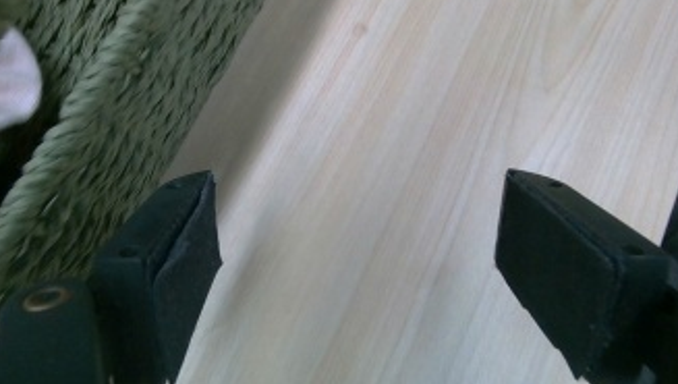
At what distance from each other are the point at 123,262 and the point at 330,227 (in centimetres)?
10.7

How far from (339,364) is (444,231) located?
0.063 m

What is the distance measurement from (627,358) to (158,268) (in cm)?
7.5

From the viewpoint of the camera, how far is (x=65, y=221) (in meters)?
0.099

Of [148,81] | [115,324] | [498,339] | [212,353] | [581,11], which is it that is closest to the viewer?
[115,324]

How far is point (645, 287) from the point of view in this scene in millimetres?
70

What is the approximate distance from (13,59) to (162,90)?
5.8cm

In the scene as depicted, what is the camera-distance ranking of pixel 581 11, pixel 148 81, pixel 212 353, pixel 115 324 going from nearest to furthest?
1. pixel 115 324
2. pixel 148 81
3. pixel 212 353
4. pixel 581 11

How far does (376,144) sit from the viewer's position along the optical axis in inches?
6.87

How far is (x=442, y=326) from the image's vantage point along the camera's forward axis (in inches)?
6.78

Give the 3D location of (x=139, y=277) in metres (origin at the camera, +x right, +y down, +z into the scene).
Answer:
(-0.029, 0.013, 0.065)

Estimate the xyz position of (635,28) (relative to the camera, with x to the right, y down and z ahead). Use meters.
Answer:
(0.133, -0.074, 0.205)

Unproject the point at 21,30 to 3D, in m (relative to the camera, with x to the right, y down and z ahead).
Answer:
(-0.111, -0.056, 0.148)

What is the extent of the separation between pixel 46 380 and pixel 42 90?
0.132 m

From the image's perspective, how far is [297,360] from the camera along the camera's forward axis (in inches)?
6.32

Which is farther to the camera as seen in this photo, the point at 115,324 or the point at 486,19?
the point at 486,19

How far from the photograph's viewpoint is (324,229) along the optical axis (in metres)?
0.167

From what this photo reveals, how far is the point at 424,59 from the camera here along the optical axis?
0.598ft

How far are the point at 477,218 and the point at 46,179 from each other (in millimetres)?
147

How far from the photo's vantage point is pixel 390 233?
0.172 meters

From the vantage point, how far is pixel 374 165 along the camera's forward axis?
17.3cm

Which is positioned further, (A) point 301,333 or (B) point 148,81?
(A) point 301,333
